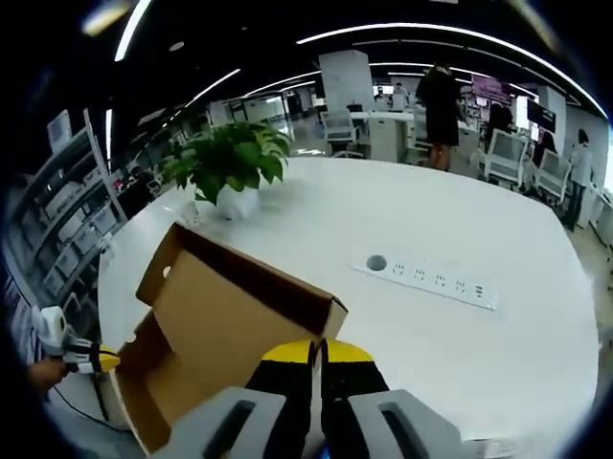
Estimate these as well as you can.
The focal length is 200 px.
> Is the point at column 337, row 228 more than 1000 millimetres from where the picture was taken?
no
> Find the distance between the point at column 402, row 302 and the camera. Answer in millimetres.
~304 millimetres
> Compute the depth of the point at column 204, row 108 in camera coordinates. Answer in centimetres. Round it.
~447 centimetres
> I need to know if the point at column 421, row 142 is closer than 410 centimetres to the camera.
yes
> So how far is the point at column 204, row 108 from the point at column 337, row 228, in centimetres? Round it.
~671 centimetres
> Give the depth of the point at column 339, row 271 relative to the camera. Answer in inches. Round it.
~15 inches
